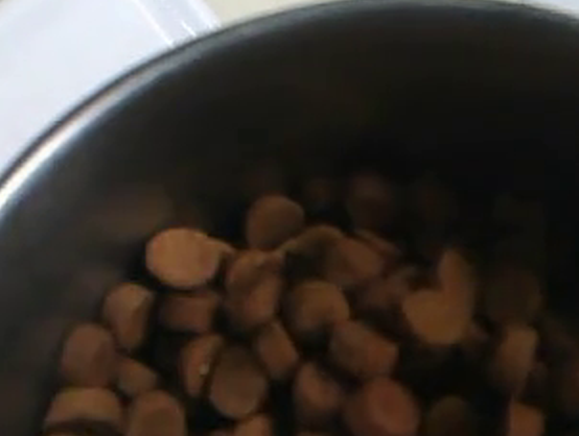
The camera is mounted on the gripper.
Question: Along the viewing direction, how far away is pixel (309, 262)?
A: 66 mm
B: 103 mm
Answer: B

Question: Estimate, in the real 3D scene, the distance from pixel (495, 398) to pixel (62, 102).
A: 259 mm
B: 659 mm
C: 413 mm
Answer: A

Question: Looking at this photo, is pixel (96, 123) farther from the camera than pixel (125, 37)?
A: Yes
B: No
Answer: B

Question: So how far away from us is pixel (495, 398) in this picture?
A: 56 mm
B: 97 mm
C: 170 mm
D: 32 mm
Answer: B

Question: Depth of pixel (75, 93) from the viewer?
A: 187 mm
B: 334 mm
Answer: B

